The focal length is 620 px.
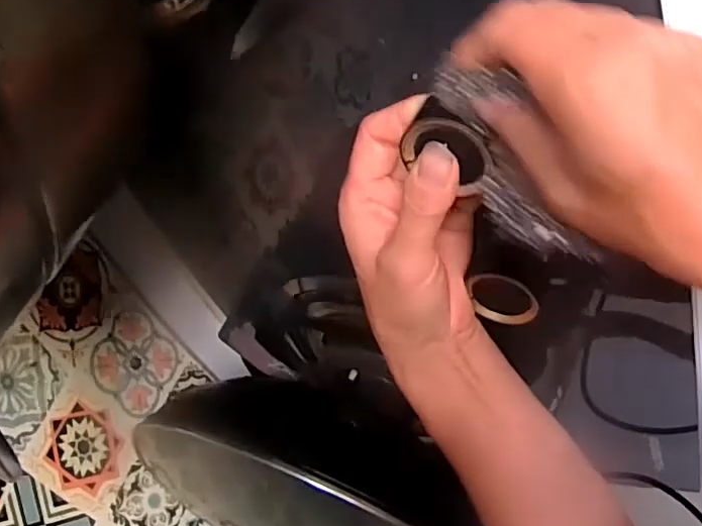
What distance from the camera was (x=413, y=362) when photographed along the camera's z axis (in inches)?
12.23

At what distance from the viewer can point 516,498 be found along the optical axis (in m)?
0.315

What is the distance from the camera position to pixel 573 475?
0.308 meters

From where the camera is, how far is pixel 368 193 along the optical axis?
29.2 cm

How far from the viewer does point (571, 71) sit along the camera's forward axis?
0.167 metres

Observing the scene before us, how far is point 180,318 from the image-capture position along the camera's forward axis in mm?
633

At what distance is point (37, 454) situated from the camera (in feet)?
1.597

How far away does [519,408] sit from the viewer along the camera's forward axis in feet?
1.044

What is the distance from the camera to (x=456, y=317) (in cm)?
31.1

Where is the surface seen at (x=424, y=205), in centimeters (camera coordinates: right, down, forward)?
(3.1, -2.4, 26.0)

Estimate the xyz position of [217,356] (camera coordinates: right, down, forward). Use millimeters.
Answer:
(-145, 98, 650)
